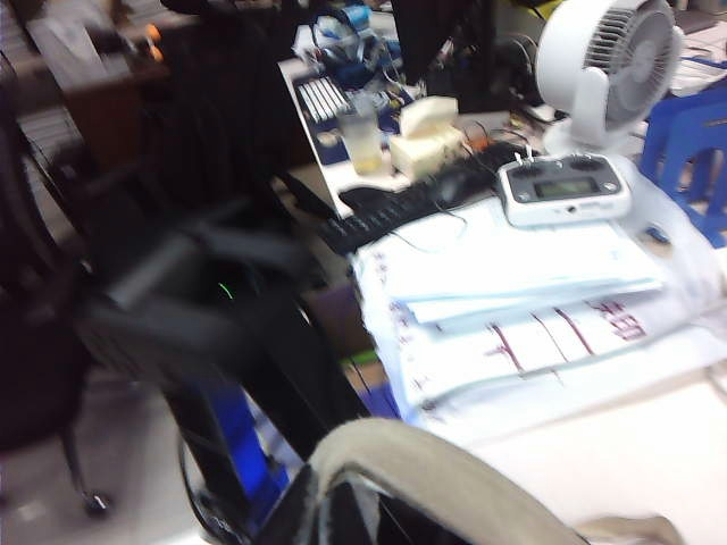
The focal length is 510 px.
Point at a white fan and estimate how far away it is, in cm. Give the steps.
Position in the image: (609, 53)
Edge pixels: (536, 76), (671, 76)
Size in pixels = 671 - 536 = 135 px
Physical size ≈ 23.2 cm
Distance from the camera = focal length × physical size / size in pixels = 510 × 23.2 / 135 = 87.6 cm
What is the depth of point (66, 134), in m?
2.726
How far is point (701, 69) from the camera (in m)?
1.029
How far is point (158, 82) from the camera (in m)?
2.441
